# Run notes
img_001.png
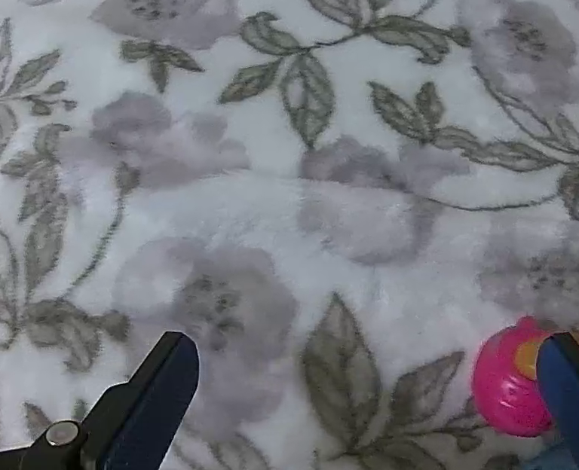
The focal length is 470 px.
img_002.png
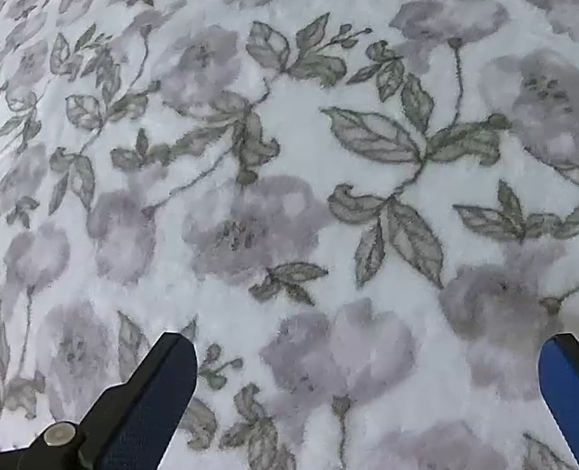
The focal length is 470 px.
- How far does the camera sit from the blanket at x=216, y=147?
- ~253 mm.
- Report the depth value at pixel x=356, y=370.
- ~190 mm.
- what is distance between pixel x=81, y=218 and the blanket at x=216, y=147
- ~99 mm.
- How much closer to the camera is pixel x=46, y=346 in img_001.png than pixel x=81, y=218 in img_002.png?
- 117 mm.
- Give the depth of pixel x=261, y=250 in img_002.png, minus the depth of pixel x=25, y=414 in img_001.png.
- 77 mm.
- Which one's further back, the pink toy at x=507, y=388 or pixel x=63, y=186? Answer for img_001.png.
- Pixel x=63, y=186.
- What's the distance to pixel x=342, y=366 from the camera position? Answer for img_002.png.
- ~192 mm.
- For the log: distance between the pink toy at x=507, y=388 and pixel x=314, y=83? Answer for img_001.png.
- ~131 mm.
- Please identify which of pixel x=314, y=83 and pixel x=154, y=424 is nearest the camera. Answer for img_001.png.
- Pixel x=154, y=424.
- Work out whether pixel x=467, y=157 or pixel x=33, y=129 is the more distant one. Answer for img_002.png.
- Pixel x=33, y=129.
